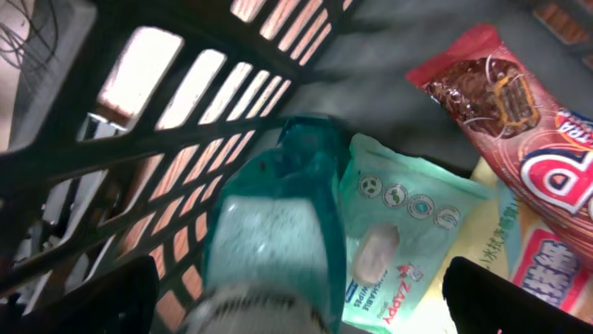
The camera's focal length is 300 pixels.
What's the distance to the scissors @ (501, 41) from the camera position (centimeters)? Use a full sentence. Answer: The camera can't see the scissors from here.
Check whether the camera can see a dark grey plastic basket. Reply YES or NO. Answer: YES
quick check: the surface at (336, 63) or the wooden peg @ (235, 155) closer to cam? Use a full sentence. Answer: I can't tell, because I don't see any wooden peg.
